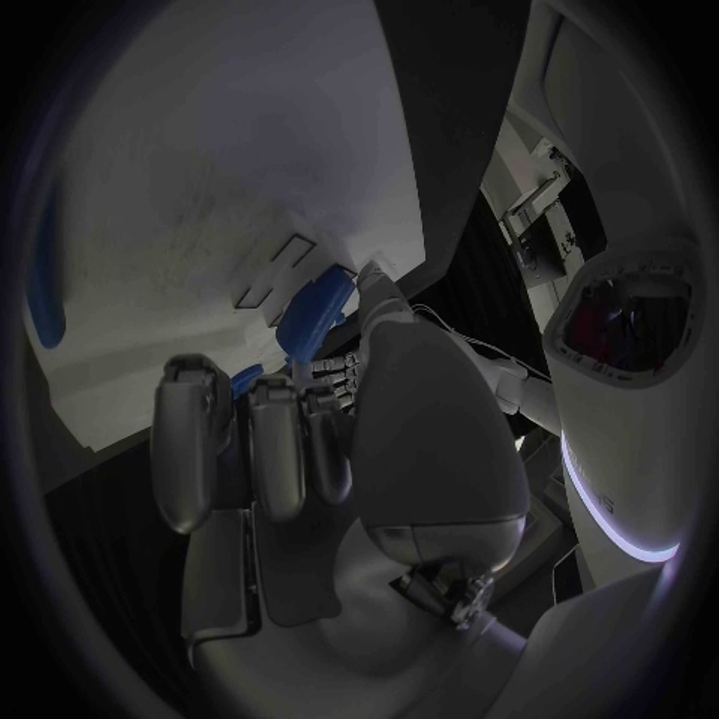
From where this photo was taken, how far away is point (369, 201), in centimetres? Roughly is fine. -> about 11 cm
What's the range from the camera to point (498, 277), in centimetres? Roughly is fine. -> about 106 cm
What's the distance from my viewpoint to point (258, 331), in centimetres? Roughly is fine. -> about 19 cm
